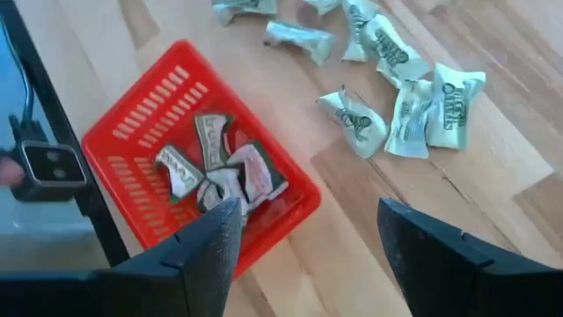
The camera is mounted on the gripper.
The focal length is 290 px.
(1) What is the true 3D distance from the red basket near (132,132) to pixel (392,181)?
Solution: Approx. 20.8 centimeters
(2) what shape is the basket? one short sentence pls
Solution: The basket is rectangular with rounded corners.
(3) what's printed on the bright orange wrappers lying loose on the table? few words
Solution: wrappers are pale green, dark print
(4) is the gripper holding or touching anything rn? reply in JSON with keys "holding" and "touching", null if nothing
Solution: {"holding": null, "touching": null}
